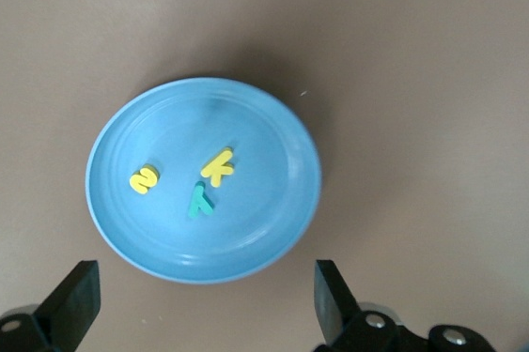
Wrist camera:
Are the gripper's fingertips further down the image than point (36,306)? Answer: No
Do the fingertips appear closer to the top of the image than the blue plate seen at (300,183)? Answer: No
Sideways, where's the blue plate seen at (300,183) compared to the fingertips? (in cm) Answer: 7.2 centimeters to the right
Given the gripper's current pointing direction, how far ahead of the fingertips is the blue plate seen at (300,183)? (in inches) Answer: About 6.4 inches
